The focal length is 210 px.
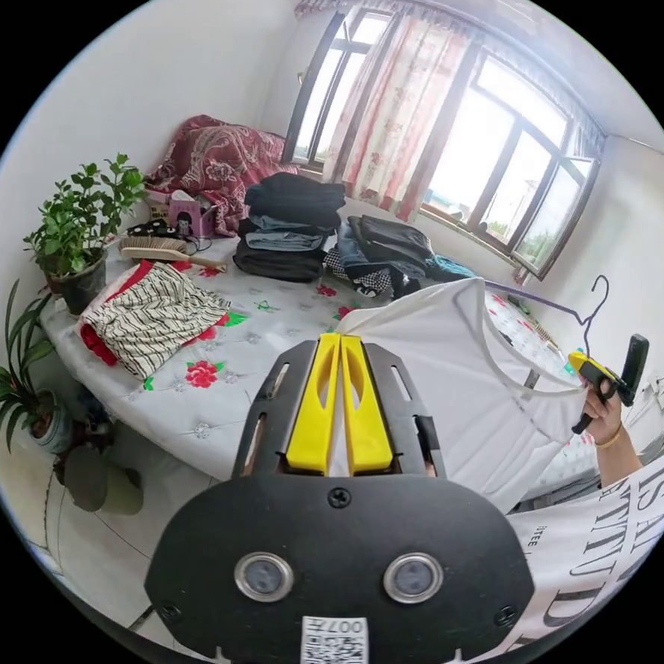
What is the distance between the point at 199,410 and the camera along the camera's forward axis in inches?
14.12

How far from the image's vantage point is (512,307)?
160.1cm

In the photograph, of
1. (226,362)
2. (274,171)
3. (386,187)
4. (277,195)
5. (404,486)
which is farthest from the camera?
(386,187)

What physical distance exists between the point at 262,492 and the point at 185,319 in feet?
1.853

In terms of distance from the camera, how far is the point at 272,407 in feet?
0.251

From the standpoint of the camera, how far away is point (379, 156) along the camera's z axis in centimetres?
129.8

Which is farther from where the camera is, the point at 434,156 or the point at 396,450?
the point at 434,156

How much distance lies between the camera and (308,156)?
146.6 cm

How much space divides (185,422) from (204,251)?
74.3 centimetres

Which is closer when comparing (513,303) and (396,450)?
(396,450)

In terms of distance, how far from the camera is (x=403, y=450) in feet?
0.202

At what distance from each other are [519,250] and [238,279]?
2.538 metres

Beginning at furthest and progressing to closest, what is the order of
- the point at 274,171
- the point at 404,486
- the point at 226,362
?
the point at 274,171 → the point at 226,362 → the point at 404,486

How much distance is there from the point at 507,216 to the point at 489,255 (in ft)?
1.826

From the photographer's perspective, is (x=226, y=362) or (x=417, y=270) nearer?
(x=226, y=362)

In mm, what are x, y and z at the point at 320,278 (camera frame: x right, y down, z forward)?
(-48, -224, 872)

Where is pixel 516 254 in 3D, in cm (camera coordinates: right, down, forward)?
(183.4, -78.4, 152.7)

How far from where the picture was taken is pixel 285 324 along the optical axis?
0.615 m

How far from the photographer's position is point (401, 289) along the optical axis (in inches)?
35.29

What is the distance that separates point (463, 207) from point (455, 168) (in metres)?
0.386

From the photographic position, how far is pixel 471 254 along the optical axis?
5.218 feet

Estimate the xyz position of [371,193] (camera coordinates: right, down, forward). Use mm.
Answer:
(313, -1133, 1502)

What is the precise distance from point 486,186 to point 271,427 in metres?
2.392
